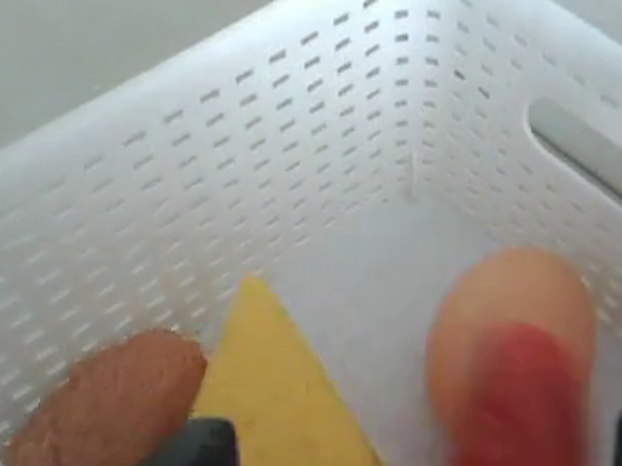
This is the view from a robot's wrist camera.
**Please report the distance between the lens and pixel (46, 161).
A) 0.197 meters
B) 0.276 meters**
A

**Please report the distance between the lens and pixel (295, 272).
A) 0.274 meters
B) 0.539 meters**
A

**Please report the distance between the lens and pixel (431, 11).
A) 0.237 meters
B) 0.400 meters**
A

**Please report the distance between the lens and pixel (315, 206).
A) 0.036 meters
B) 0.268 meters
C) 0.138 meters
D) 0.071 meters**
B

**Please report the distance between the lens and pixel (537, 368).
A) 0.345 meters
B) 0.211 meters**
B

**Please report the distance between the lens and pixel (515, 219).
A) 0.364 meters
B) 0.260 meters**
B

